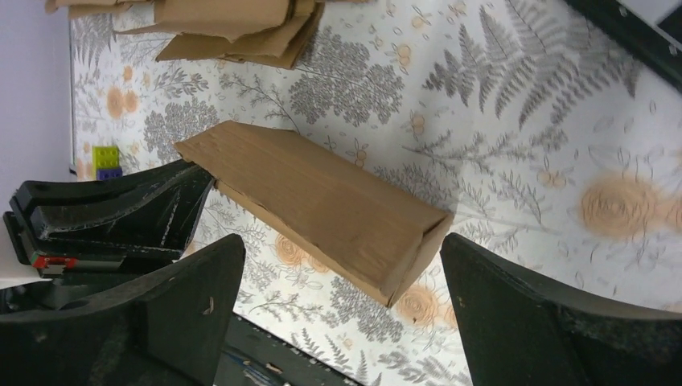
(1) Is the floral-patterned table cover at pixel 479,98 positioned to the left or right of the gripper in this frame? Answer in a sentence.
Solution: With respect to the fingers, the floral-patterned table cover at pixel 479,98 is located on the right.
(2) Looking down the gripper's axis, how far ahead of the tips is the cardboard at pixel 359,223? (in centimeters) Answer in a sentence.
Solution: The along-axis distance from the fingertips to the cardboard at pixel 359,223 works out to 4.1 centimeters.
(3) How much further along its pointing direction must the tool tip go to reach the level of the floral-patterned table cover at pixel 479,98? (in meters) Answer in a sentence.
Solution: Ignoring sideways offset, the floral-patterned table cover at pixel 479,98 is ahead of the fingertips along the approach axis by 0.148 meters.
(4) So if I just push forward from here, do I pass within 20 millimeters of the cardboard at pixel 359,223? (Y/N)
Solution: N
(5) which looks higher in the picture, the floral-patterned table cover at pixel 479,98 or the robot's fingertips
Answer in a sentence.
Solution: The floral-patterned table cover at pixel 479,98 is higher in the picture.
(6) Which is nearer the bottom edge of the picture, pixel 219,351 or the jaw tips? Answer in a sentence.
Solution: Pixel 219,351 is nearer the bottom of the picture than the jaw tips.
